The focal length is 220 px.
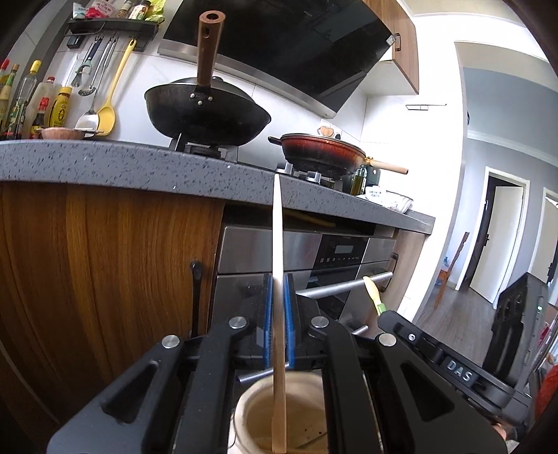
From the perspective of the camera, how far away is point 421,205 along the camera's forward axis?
3.025 ft

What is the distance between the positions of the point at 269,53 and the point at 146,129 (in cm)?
55.5

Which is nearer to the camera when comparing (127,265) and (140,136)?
(127,265)

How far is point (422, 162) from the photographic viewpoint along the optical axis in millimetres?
903

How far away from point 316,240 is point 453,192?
2.923 ft

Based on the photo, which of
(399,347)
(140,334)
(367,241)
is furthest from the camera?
(367,241)

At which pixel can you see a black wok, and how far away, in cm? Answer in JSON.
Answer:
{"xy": [208, 117], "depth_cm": 39.9}

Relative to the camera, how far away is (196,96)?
34.8cm

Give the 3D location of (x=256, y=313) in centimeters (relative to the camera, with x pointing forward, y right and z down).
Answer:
(8.7, -0.9, 3.6)

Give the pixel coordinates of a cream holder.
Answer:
(251, 402)

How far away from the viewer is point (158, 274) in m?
0.251

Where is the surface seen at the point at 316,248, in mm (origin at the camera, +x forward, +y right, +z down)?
(412, 78, 37)

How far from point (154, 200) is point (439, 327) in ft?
7.300

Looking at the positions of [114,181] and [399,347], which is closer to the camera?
[399,347]

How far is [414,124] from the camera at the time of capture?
0.921 meters

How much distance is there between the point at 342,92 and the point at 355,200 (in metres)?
0.800

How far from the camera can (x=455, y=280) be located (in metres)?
2.457

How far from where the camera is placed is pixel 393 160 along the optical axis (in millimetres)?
1051

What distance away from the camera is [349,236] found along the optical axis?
47.2 cm

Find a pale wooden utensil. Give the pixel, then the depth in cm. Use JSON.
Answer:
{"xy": [278, 279], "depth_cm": 12.6}

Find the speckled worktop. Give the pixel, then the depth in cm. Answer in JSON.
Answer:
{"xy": [105, 161], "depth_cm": 15.6}
